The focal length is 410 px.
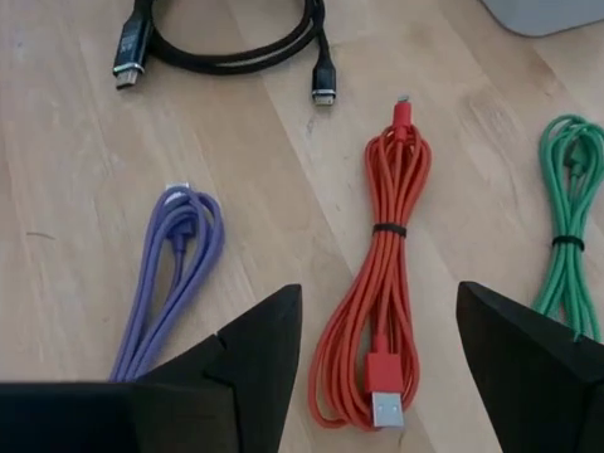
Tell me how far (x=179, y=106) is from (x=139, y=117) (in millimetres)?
23

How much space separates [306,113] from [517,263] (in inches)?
5.72

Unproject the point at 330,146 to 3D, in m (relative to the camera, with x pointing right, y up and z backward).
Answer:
(0.017, 0.046, -0.233)

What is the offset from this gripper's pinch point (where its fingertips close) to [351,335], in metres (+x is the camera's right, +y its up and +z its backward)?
(0.000, -0.028, -0.066)

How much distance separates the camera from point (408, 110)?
8.62 inches

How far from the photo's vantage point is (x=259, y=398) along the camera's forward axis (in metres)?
0.070

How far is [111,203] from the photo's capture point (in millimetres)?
217

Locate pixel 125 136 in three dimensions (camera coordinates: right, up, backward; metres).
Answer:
(-0.097, 0.050, -0.234)

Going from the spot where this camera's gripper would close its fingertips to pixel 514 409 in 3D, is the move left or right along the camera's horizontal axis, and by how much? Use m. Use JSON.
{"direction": "right", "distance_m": 0.020}

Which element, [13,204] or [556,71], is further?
[556,71]

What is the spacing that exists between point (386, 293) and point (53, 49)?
0.245m

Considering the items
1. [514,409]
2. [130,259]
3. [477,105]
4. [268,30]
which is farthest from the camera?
[268,30]

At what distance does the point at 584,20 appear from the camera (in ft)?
0.892

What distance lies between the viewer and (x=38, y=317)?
19.4 centimetres

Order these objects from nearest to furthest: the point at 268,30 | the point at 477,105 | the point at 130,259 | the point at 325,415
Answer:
the point at 325,415 → the point at 130,259 → the point at 477,105 → the point at 268,30

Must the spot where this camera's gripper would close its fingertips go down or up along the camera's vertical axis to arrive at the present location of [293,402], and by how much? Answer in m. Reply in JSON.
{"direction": "down", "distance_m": 0.058}

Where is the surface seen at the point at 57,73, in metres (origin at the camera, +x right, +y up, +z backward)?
(-0.143, 0.090, -0.252)

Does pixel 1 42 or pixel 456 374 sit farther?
pixel 1 42

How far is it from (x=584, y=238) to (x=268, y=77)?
8.12 inches

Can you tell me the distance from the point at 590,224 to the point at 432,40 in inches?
6.15

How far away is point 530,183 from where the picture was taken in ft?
0.736

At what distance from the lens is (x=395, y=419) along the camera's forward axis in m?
0.153

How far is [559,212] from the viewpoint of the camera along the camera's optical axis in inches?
8.18

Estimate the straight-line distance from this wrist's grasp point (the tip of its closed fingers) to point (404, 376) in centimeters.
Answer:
7.8

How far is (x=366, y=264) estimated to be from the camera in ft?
0.624

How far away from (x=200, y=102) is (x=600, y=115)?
25.3 cm

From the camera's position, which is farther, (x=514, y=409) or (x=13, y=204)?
(x=13, y=204)
